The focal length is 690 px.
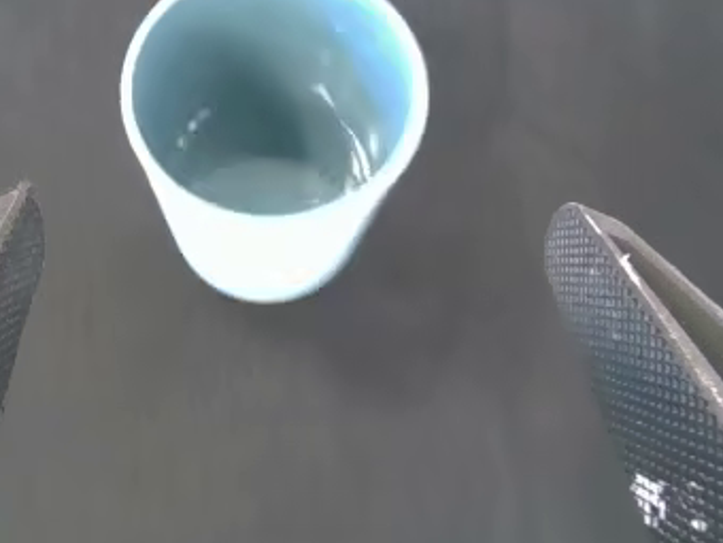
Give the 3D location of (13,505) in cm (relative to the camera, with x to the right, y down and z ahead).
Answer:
(-11.5, 7.8, 21.4)

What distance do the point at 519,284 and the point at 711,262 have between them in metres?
0.08

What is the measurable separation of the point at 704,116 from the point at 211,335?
0.744 feet

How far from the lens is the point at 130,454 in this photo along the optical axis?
0.743 feet

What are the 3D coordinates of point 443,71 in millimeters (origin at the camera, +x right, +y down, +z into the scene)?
(33, -85, 300)

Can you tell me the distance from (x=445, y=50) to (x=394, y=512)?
18.9cm

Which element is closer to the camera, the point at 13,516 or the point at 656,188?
the point at 13,516

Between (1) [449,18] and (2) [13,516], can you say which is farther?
(1) [449,18]

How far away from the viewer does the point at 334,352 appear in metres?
0.25

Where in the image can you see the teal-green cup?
(273,130)

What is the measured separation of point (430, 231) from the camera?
0.904ft

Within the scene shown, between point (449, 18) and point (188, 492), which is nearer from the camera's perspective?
point (188, 492)

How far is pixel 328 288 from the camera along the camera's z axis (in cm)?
26.0

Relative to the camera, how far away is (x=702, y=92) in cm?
31.9

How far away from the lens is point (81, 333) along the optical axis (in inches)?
9.35

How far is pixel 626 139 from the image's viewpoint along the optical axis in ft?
1.00

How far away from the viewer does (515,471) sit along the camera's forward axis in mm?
249

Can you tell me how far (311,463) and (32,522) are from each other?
0.310ft
